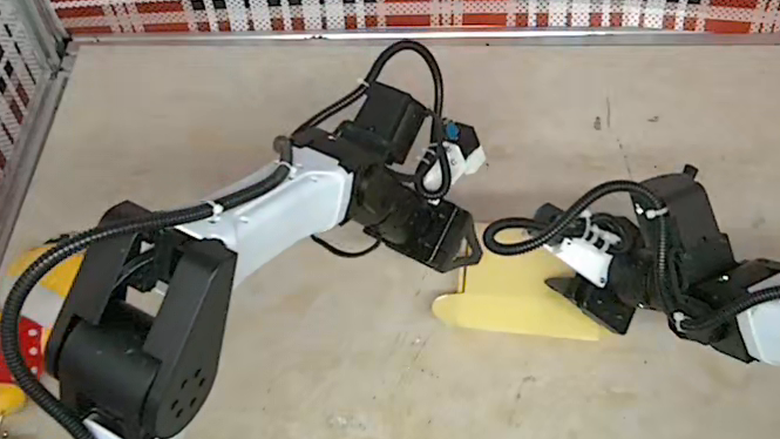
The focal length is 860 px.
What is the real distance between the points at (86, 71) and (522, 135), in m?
0.620
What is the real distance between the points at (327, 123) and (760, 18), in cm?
75.4
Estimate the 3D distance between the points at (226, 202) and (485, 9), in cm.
73.6
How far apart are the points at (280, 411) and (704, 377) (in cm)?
44.9
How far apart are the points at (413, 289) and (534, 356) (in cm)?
15.4
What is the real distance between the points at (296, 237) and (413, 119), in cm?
20.1
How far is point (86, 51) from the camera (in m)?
1.243
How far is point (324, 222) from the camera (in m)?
0.691
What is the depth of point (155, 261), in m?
0.569
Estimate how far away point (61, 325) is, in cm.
54.1
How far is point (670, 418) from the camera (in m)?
0.909
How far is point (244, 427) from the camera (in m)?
0.888
